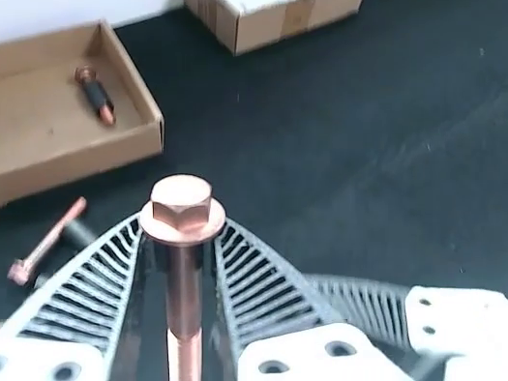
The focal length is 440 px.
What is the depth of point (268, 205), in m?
0.365
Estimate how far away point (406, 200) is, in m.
0.382
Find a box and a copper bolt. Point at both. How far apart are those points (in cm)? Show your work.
Box: at (24, 134), depth: about 37.7 cm
Copper bolt: at (20, 274), depth: about 30.0 cm
Offset in the image plane: about 10.1 cm
Depth offset = 37.7 - 30.0 = 7.7 cm
Distance = sqrt(offset in the image plane^2 + depth offset^2) = sqrt(10.1^2 + 7.7^2) = 12.7 cm
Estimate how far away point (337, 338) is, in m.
0.075
